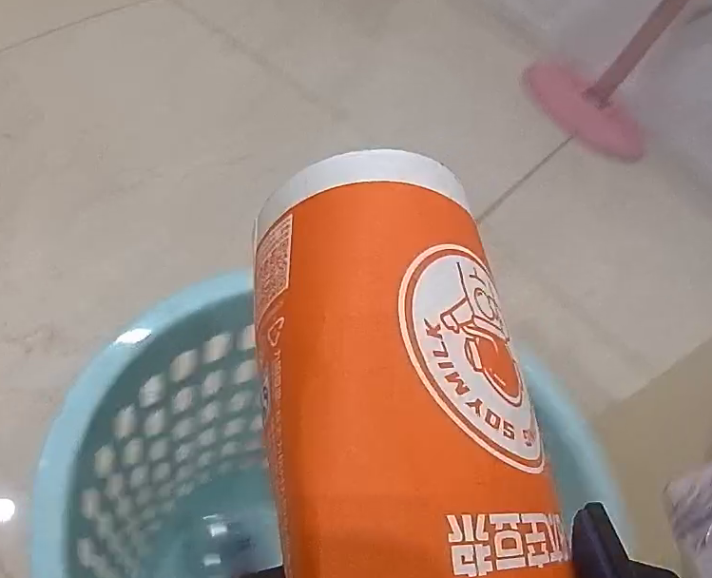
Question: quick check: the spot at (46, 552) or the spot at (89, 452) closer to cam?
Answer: The spot at (46, 552)

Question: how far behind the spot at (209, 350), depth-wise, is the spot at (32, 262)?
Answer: 33 centimeters

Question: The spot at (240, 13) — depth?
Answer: 108 centimeters

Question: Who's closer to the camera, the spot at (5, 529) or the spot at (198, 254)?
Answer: The spot at (5, 529)

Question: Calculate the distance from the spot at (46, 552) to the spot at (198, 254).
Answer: 55 centimeters

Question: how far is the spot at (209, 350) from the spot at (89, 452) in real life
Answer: 8 centimeters

